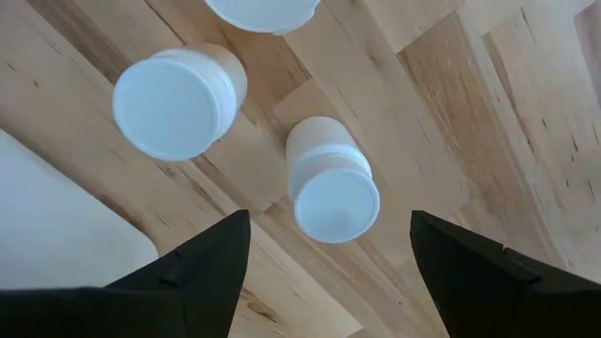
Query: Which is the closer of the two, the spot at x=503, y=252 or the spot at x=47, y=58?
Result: Looks like the spot at x=503, y=252.
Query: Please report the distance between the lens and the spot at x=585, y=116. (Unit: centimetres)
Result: The spot at x=585, y=116 sits about 20.1cm away.
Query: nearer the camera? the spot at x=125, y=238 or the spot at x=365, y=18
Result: The spot at x=365, y=18, it seems.
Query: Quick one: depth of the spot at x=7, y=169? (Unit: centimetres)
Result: It's about 17.7cm away.
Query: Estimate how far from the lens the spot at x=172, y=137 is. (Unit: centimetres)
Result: About 11.1cm.
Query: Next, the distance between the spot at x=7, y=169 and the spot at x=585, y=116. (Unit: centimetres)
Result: 36.5cm or so.
